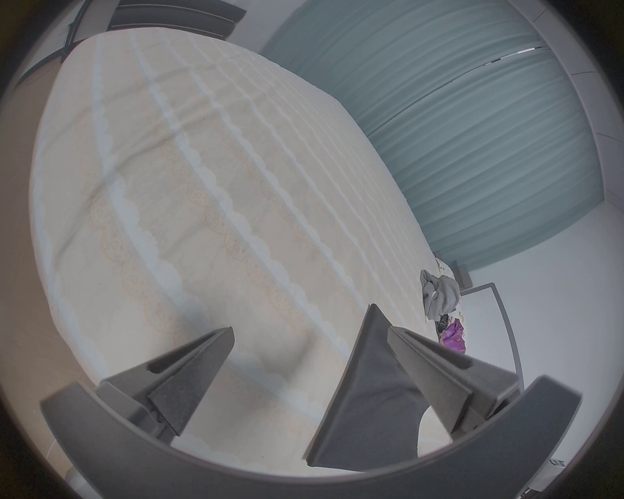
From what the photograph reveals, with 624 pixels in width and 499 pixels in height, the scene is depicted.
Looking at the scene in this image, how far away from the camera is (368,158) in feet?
2.230

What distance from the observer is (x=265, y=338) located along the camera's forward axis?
0.409 feet

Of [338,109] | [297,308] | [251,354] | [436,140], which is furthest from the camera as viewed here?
[436,140]

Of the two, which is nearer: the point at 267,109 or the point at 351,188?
the point at 267,109

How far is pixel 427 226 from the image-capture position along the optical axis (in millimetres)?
1423

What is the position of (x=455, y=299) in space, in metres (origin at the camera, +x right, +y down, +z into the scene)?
(0.562, 0.192, 0.513)

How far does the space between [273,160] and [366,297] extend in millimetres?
241

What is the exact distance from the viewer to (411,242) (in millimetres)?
655

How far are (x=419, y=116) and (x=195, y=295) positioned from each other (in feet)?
5.649

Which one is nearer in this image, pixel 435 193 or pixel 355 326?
pixel 355 326

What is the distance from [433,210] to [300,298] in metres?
1.678

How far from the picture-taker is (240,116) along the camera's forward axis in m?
0.195

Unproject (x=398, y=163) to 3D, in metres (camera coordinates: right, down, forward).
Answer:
(0.774, -0.757, 1.281)

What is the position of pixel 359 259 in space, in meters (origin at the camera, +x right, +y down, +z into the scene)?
(0.081, 0.016, 0.272)

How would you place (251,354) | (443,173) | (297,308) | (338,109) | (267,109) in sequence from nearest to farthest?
(251,354), (297,308), (267,109), (338,109), (443,173)

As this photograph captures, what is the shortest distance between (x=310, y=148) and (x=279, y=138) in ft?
0.271

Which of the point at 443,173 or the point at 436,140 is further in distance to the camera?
the point at 443,173

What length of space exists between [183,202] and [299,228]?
0.124 m

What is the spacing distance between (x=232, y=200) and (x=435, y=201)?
169.1 centimetres

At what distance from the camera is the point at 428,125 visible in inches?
39.29

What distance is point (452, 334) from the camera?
50.9cm

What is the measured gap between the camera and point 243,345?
111mm

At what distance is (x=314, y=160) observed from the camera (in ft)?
0.957
